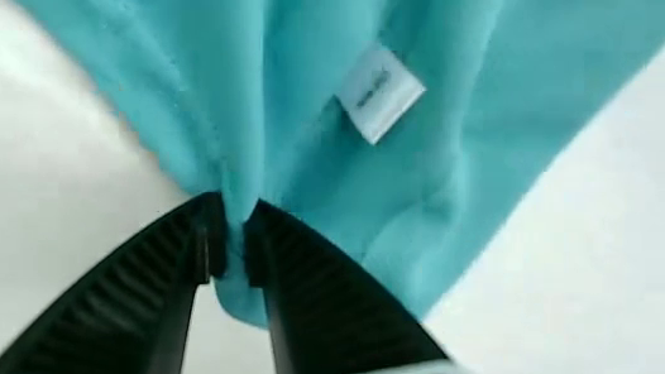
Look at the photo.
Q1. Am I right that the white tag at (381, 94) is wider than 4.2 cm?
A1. no

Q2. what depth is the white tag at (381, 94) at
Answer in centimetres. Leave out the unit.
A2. 12.9

